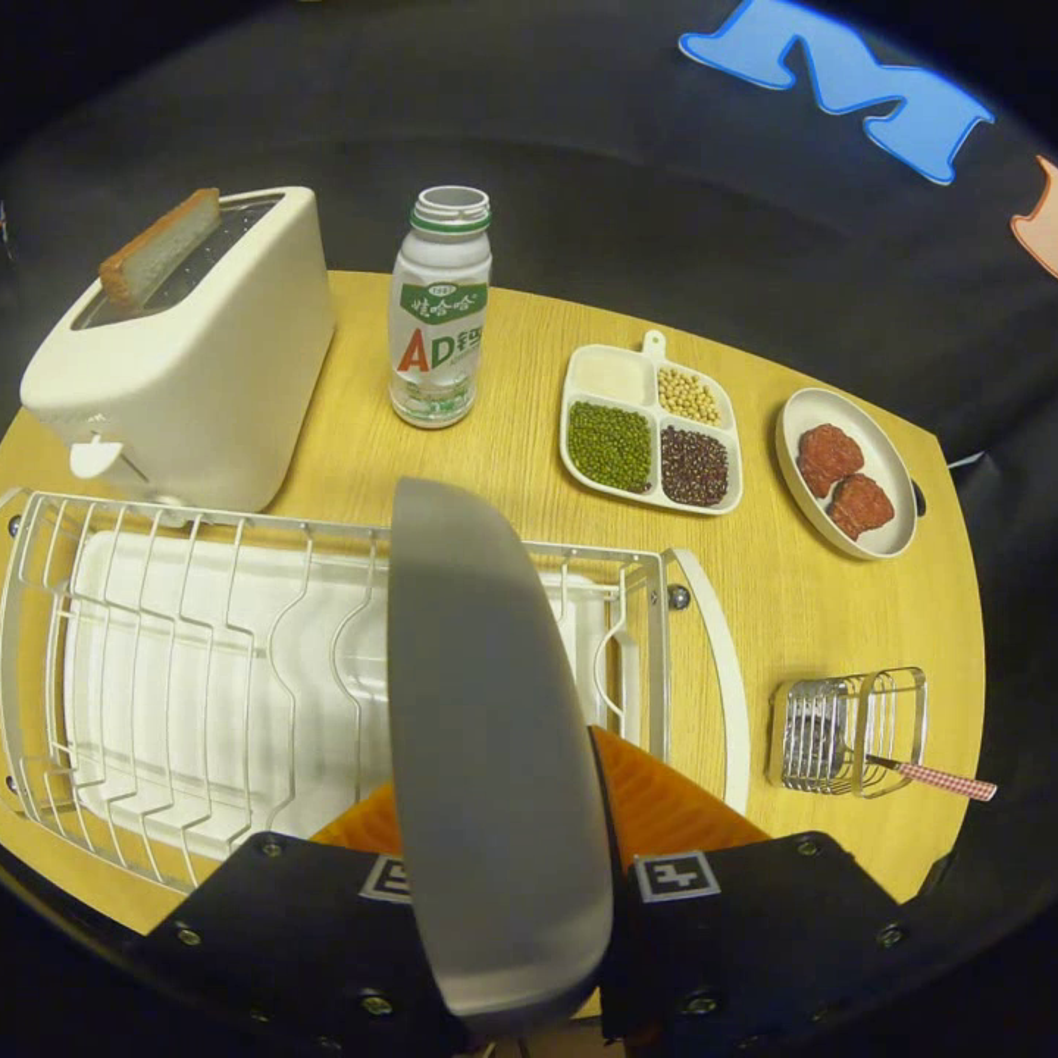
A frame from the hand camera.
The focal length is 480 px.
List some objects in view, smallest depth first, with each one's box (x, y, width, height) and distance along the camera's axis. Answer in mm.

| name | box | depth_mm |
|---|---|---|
| white bottle | [388, 185, 104, 244] | 213 |
| small metal wire basket | [767, 667, 162, 131] | 295 |
| white divided plate | [558, 329, 186, 185] | 385 |
| red meat patty | [827, 473, 68, 66] | 400 |
| red meat patty | [798, 425, 66, 73] | 412 |
| white divided plate | [776, 388, 142, 172] | 438 |

